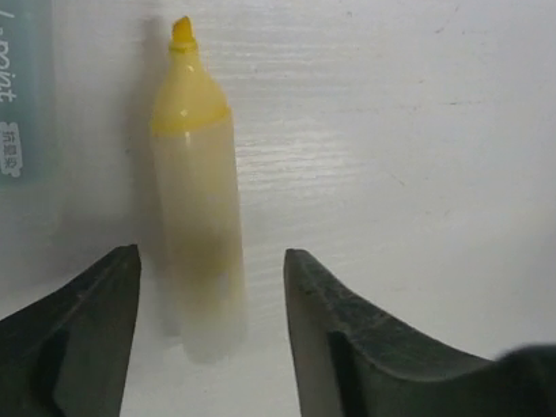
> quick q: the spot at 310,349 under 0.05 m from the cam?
no
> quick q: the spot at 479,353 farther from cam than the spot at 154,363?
yes
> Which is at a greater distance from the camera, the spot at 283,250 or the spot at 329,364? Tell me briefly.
I think the spot at 283,250.
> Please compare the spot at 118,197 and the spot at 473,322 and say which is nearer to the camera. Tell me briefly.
Should be the spot at 118,197.
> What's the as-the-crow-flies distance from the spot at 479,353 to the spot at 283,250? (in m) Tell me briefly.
Close to 0.134 m.
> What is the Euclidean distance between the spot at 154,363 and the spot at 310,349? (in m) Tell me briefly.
About 0.089 m, straight-line.
